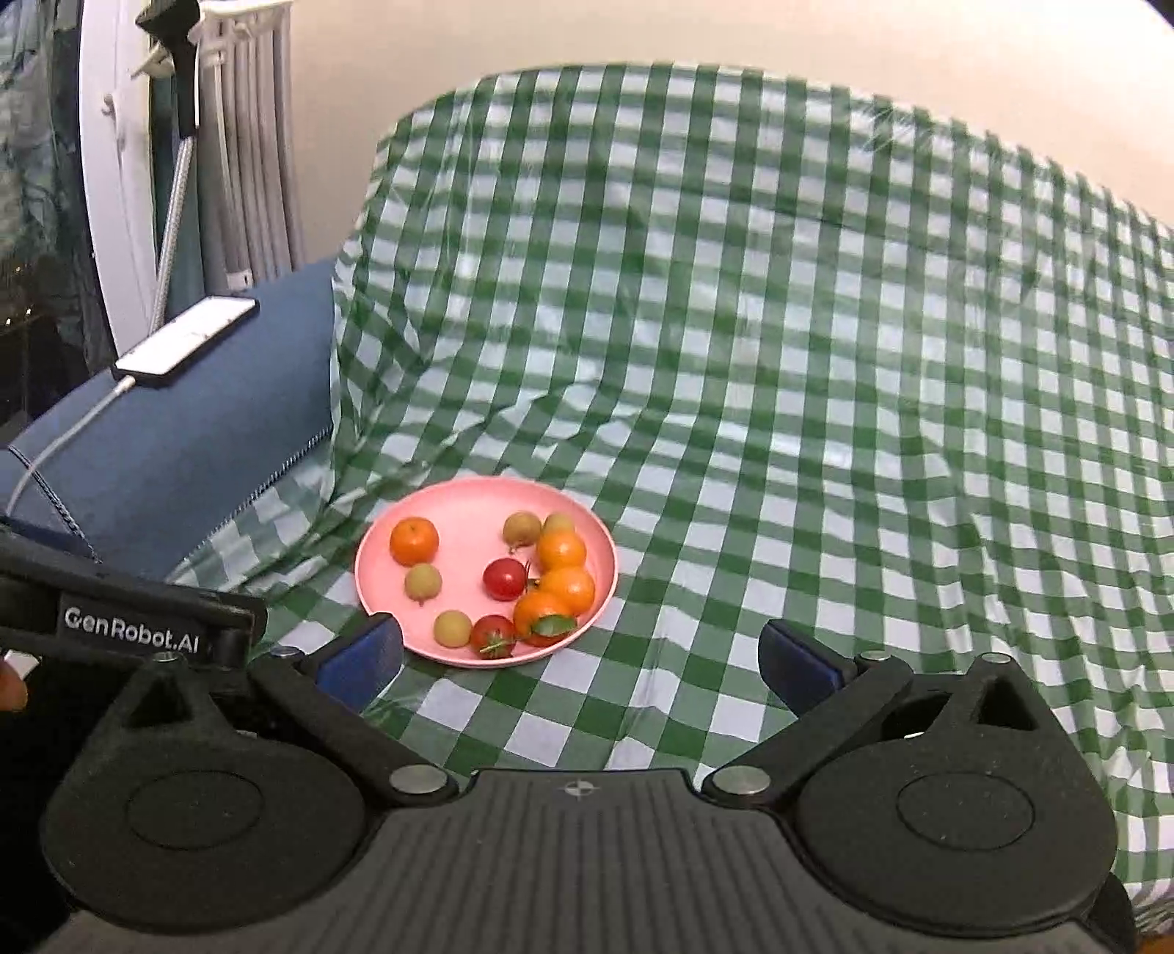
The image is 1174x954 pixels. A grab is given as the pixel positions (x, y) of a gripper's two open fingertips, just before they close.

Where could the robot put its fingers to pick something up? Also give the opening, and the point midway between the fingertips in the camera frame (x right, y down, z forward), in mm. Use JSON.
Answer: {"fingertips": [[398, 579], [452, 597]], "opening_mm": 47, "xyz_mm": [-117, 71, 393]}

